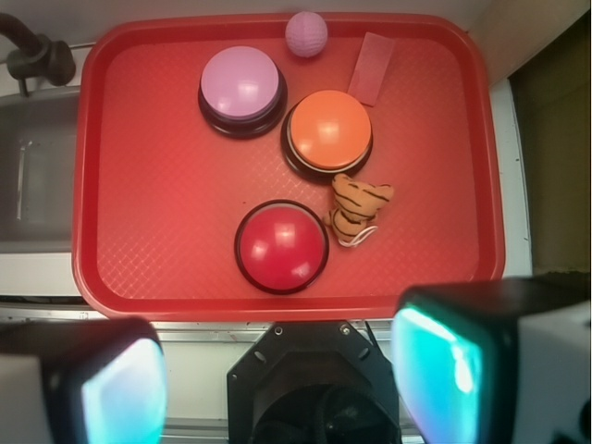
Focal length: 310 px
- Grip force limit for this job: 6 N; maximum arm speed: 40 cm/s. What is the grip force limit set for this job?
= The grip force limit is 6 N.
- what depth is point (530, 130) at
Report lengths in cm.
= 32.4
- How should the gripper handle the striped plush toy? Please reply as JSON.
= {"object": "striped plush toy", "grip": "gentle pinch around the body", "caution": "it sits close to a button, so avoid pressing that while closing the fingers"}
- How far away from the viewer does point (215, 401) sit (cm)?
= 30.9
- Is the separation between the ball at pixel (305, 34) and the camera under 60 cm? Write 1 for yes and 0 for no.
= 1
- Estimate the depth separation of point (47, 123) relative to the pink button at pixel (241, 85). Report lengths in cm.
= 4.3
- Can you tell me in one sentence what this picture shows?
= A red tray seen from above holds three round push buttons, a small striped plush toy, a small ball and a flat reddish block, with parts of a gripper at the bottom edge.
